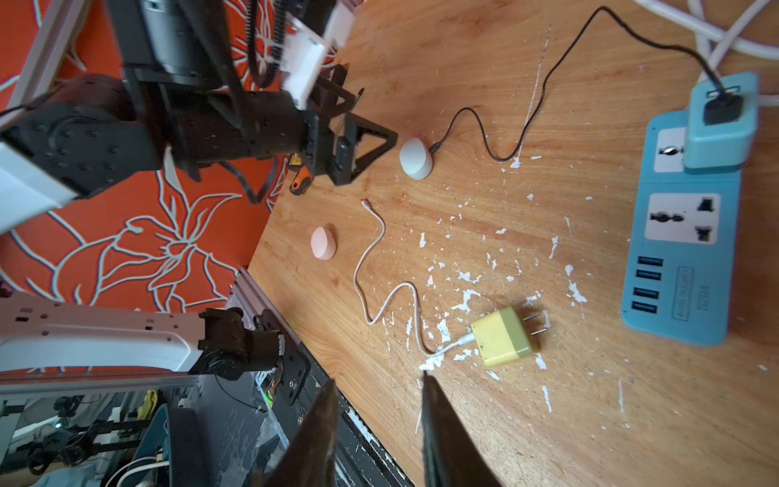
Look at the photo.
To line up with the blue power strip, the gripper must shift right.
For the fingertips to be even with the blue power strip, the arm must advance 4 in.
